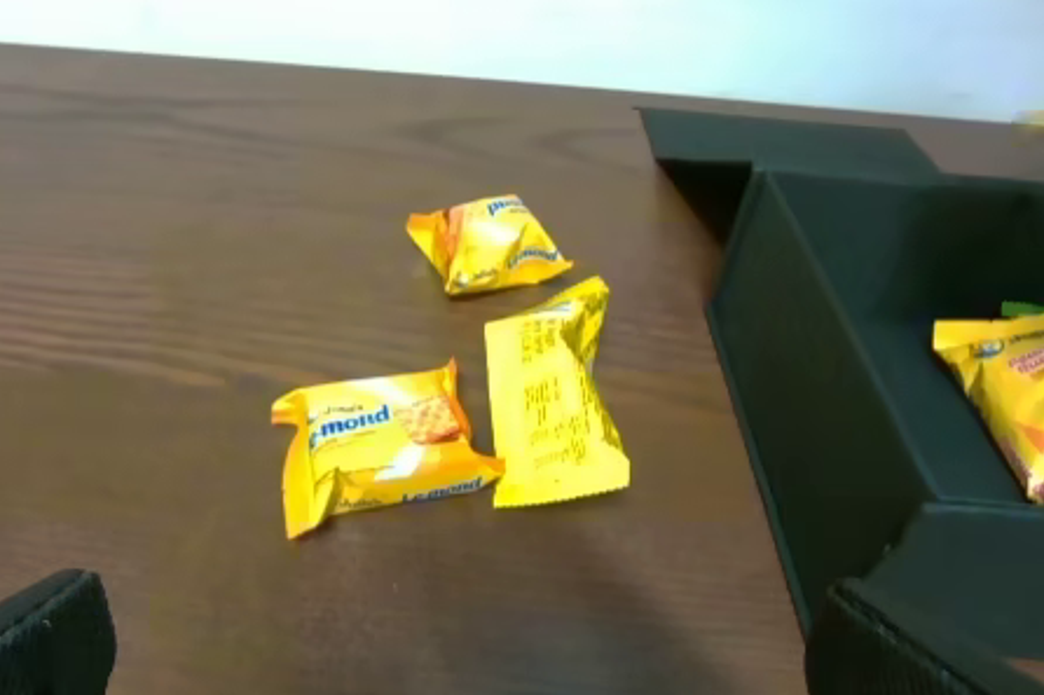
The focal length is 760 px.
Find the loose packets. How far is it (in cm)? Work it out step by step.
Pixel: (385, 443)
Opposite edges: (285, 467), (466, 418)
Span in the image = sqrt((466 - 285)^2 + (467 - 418)^2) = 188 px
True span ≈ 7.0 cm
Distance = focal length * true span / span in the image = 760 * 7.0 / 188 = 28.3 cm
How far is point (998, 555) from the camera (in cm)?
21.2
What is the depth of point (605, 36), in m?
0.58
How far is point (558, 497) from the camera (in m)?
0.28
